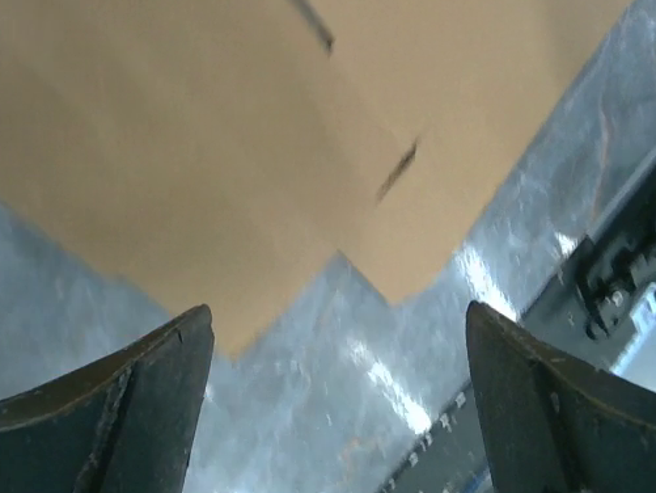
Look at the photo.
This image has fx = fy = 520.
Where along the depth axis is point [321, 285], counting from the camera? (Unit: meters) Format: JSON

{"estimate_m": 0.236}

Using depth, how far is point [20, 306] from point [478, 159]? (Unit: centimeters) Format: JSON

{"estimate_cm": 21.8}

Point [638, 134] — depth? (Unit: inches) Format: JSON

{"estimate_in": 13.6}

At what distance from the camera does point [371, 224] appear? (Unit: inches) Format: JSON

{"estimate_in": 9.6}

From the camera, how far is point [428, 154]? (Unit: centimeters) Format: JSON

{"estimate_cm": 25.3}

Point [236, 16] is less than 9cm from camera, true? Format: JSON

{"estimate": false}

